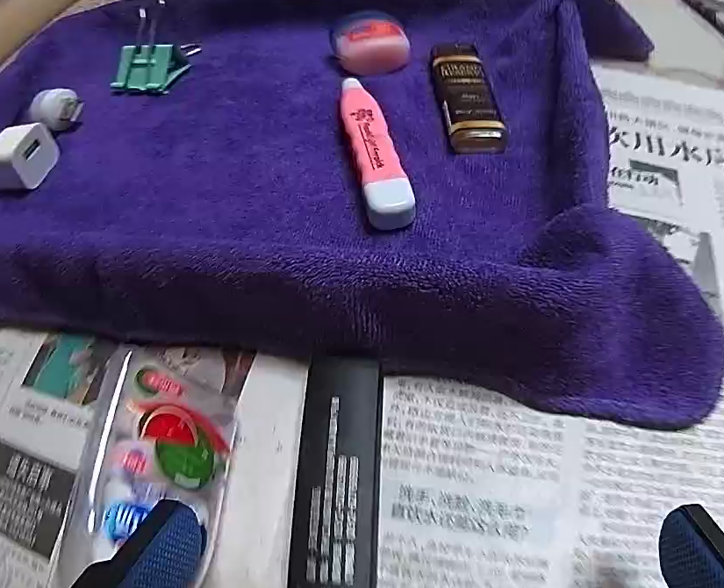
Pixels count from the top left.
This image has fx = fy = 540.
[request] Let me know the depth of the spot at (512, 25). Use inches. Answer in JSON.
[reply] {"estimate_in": 9.5}
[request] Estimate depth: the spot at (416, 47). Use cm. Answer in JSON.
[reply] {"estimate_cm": 25.4}
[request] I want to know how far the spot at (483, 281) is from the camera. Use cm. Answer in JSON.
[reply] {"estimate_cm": 12.6}
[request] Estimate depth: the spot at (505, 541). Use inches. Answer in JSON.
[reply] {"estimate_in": 4.8}
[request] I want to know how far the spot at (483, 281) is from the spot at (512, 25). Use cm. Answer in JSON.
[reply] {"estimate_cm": 18.3}
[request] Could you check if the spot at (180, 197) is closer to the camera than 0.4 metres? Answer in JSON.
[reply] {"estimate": true}
